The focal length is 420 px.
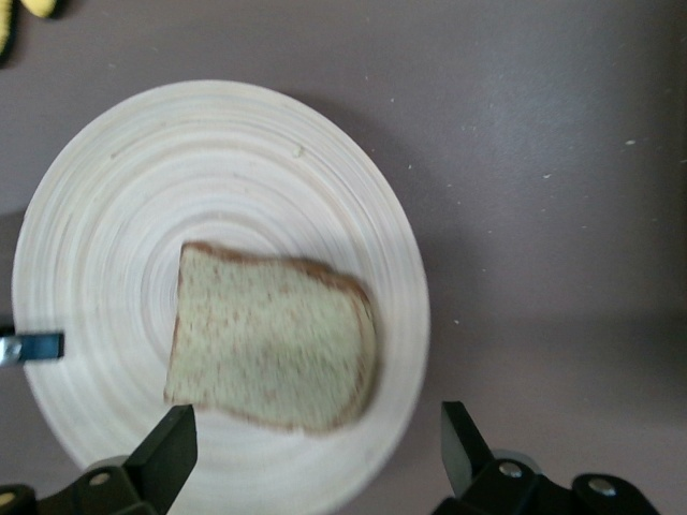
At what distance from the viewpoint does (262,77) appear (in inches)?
11.05

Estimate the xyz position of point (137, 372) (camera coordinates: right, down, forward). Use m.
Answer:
(-0.152, 0.083, 0.301)

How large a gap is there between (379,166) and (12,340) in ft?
0.921

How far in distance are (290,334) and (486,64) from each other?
0.204 m

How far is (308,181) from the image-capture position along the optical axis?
0.827 feet

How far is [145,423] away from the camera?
0.303 meters

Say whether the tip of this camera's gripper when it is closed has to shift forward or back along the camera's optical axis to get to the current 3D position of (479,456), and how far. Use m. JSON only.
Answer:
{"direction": "back", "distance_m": 0.050}

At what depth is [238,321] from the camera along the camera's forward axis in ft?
0.895

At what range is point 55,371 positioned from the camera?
0.986 ft

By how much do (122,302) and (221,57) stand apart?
185 mm

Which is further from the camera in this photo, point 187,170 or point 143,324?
point 143,324

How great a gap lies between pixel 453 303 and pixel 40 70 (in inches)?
14.12

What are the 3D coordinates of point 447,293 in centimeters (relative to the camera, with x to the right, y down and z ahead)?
(6.6, 2.2, 27.2)

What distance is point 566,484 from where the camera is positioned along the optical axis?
27.0 centimetres

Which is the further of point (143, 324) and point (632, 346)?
point (143, 324)

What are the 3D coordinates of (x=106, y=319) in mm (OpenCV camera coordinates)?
(-171, 43, 295)

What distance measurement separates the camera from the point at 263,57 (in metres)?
0.279

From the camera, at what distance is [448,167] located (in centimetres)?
26.1

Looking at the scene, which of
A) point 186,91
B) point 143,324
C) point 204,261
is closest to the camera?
point 186,91

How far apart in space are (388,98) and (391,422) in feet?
0.666

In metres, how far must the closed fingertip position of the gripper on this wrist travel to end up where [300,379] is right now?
0.105

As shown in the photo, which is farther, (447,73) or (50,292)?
(50,292)

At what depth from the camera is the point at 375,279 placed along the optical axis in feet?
0.809

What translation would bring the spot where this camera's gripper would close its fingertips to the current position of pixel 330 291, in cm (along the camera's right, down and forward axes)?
(0.1, -4.0, 9.1)

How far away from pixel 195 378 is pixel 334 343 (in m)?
0.106

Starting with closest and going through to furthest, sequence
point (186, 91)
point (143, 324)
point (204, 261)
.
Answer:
point (186, 91) < point (204, 261) < point (143, 324)

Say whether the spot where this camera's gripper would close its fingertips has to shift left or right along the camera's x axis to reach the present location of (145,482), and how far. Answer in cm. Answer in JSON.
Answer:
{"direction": "left", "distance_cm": 4.4}
